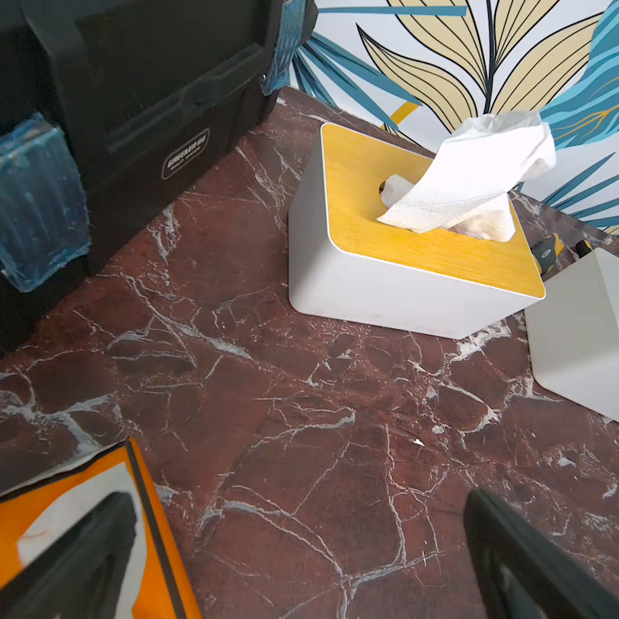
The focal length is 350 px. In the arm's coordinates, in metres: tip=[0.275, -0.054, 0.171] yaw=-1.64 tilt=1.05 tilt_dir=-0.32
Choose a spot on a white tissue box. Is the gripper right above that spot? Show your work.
White tissue box: at (439, 282)
Where the gripper would land: (200, 517)
Error right in the image ≈ 0.147 m
Error up in the image ≈ 0.150 m
Image right, in the arm's axes = (cos(yaw), sin(yaw)) = (cos(-1.64), sin(-1.64)) = (-0.069, -0.998)
Image up, in the arm's axes = (-sin(yaw), cos(yaw)) = (0.998, -0.069)
Move = error right * image right + error up * image up = 0.147 * (-0.069, -0.998) + 0.150 * (0.998, -0.069) = (0.140, -0.157) m
Goal = tip + move = (0.275, -0.054) + (0.140, -0.157) = (0.415, -0.211) m
Length of the move = sqrt(0.140^2 + (-0.157)^2) = 0.210 m
Lined up (within 0.02 m)? 0.210 >= 0.02, so no
